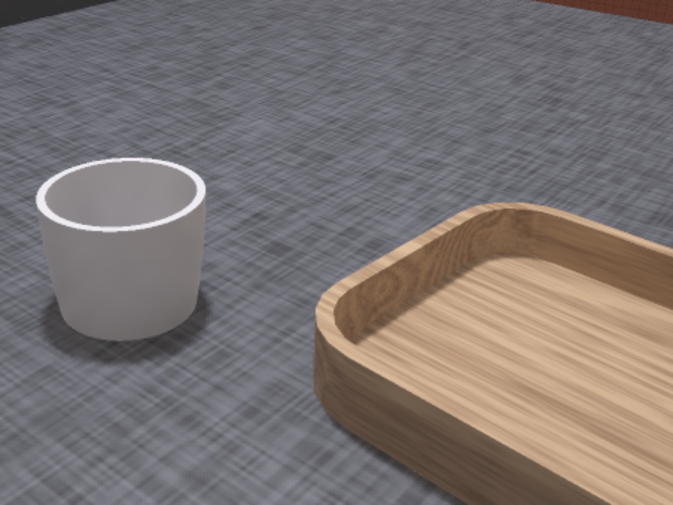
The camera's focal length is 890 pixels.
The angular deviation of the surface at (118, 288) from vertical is 5°.
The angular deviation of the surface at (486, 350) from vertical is 90°.
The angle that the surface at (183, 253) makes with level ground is 86°.
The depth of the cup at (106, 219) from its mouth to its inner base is 4.4 centimetres.
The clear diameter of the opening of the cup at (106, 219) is 5.9 centimetres.
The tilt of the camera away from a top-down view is 60°.
